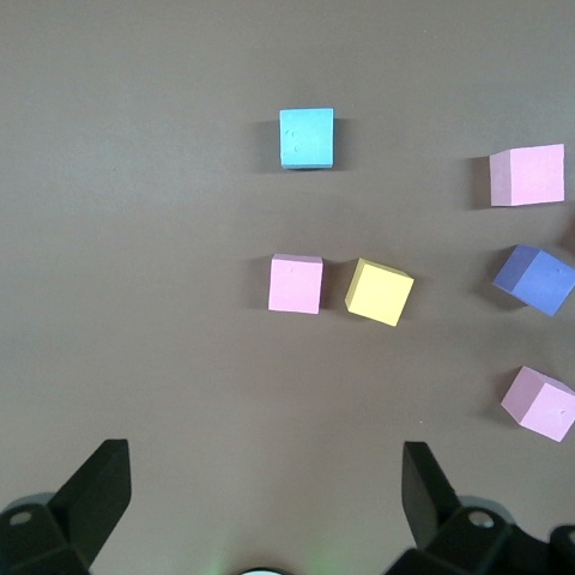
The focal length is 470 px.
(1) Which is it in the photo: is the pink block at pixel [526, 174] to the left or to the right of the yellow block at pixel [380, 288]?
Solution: right
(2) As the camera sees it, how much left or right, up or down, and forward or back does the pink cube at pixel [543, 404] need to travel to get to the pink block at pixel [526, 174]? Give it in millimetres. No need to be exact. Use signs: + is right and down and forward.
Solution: [-44, -272, -46]
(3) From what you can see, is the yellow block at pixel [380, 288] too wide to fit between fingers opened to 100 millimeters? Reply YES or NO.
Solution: NO.
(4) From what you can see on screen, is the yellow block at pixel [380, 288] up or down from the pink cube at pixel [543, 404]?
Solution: up
